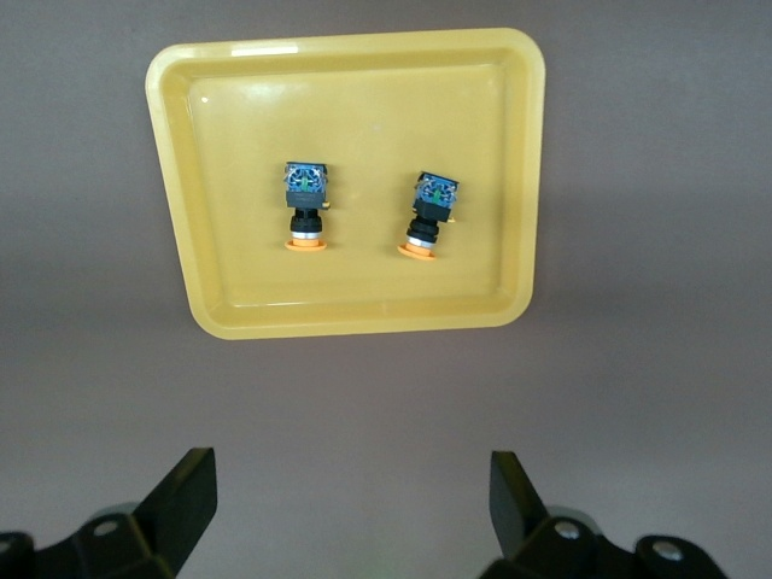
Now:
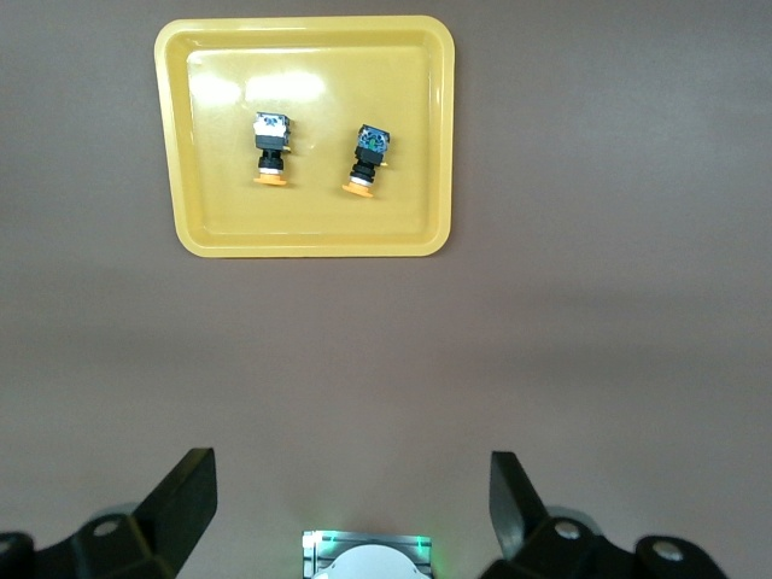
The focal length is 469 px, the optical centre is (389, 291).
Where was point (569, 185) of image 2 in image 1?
[676, 231]
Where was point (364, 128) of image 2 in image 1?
[426, 176]
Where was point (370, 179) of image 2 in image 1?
[433, 238]
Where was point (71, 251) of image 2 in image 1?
[60, 334]
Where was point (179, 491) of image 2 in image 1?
on the gripper
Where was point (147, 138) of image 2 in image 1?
[144, 194]
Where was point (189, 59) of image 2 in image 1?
[192, 94]
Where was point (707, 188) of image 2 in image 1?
out of view
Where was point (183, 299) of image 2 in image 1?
[204, 383]
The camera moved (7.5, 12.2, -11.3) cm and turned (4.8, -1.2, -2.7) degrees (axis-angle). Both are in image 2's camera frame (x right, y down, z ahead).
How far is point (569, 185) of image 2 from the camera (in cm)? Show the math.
Match in image 1: (676, 231)
Lens distortion: small
With the camera's turn undone = (676, 231) rotated by (-4.8, 1.2, 2.7) degrees = (690, 284)
Disparity in x = 690 − 569 = 121 px
Pixels from centre = 690 − 389 = 301 px
Depth = (focal length × move right − pixels from centre × move ahead) / disparity = (469 × 7.5 − 301 × (-11.3)) / 121 = (3517.5 − (-3401.3)) / 121 = 6918.8 / 121 = 57.2 cm
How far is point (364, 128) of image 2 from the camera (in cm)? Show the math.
Match in image 1: (426, 176)
Lens distortion: small
With the camera's turn undone = (426, 176) rotated by (-4.8, 1.2, 2.7) degrees = (440, 219)
Disparity in y = 219 − 128 = 91 px
Pixels from centre = 219 − 291 = -72 px
Depth = (focal length × move down − pixels from centre × move ahead) / disparity = (469 × 12.2 − (-72) × (-11.3)) / 91 = (5721.8 − 813.6) / 91 = 4908.2 / 91 = 53.9 cm
